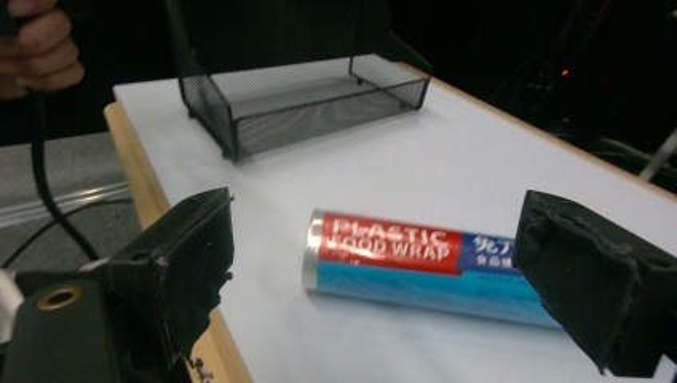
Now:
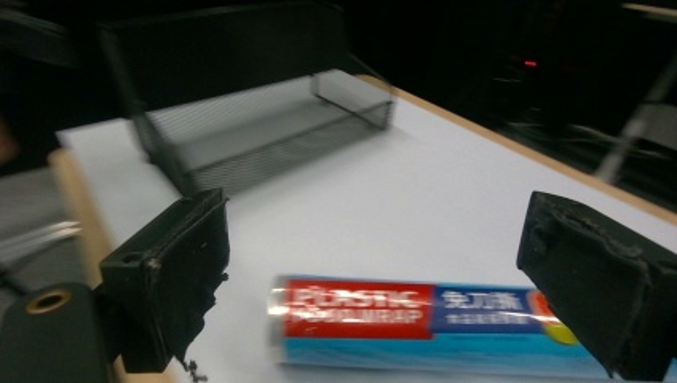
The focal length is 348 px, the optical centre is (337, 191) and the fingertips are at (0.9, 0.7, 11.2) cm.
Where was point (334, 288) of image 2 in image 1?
[369, 224]
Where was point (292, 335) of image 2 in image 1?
[326, 261]
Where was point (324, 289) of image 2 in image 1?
[360, 224]
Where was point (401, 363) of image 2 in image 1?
[427, 298]
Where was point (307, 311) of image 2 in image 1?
[342, 242]
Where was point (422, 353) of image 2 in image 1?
[449, 289]
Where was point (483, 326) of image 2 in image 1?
[509, 269]
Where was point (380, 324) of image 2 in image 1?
[412, 257]
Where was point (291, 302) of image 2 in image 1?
[327, 232]
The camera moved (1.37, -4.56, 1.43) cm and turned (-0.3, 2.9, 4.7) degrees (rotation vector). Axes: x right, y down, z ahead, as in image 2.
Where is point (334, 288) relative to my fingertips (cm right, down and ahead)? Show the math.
In image 1: (369, 224)
Lens distortion: small
With the camera's turn undone = (369, 224) rotated by (0.3, -2.9, -4.7) degrees = (354, 220)
Parallax in y = 220 - 288 = -68 px
Pixels from centre = 220 - 191 = 29 px
Depth = (focal length * move down - pixels from centre * move ahead) / parallax = (348 * (-4.56) - 29 * 1.43) / (-68) = (-1586.88 - 41.47) / (-68) = -1628.35 / (-68) = 23.9 cm
Right of the camera = (x - centre x) * depth / focal length = (334 - 337) * 23.9 / 348 = -0.2 cm
Down from the camera = (y - centre y) * depth / focal length = (288 - 191) * 23.9 / 348 = 6.7 cm
From the fingertips = (right, down, depth) - fingertips = (-0.2, 6.7, 23.9) - (0.9, 0.7, 11.2) = (-1.1, 6.0, 12.7) cm
Is that point where the fingertips would close? no
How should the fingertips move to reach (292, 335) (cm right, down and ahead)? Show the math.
In image 1: (326, 261)
Lens distortion: small
With the camera's turn undone = (326, 261) rotated by (0.3, -2.9, -4.7) degrees = (314, 261)
Parallax in y = 261 - 335 = -74 px
Pixels from centre = 261 - 191 = 70 px
Depth = (focal length * move down - pixels from centre * move ahead) / parallax = (348 * (-4.56) - 70 * 1.43) / (-74) = (-1586.88 - 100.1) / (-74) = -1686.98 / (-74) = 22.8 cm
Right of the camera = (x - centre x) * depth / focal length = (292 - 337) * 22.8 / 348 = -2.9 cm
Down from the camera = (y - centre y) * depth / focal length = (335 - 191) * 22.8 / 348 = 9.4 cm
From the fingertips = (right, down, depth) - fingertips = (-2.9, 9.4, 22.8) - (0.9, 0.7, 11.2) = (-3.8, 8.7, 11.6) cm
Is that point where the fingertips would close? no
